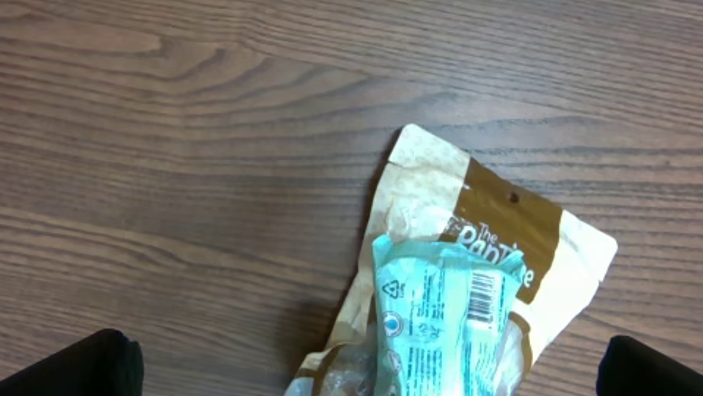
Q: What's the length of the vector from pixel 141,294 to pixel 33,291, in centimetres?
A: 7.0 cm
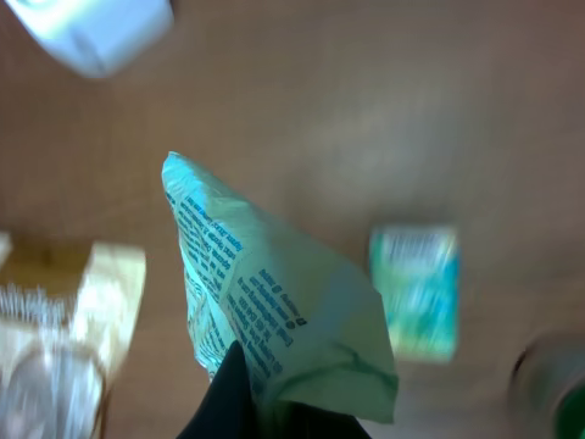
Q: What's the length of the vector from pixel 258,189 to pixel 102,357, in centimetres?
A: 18.2 cm
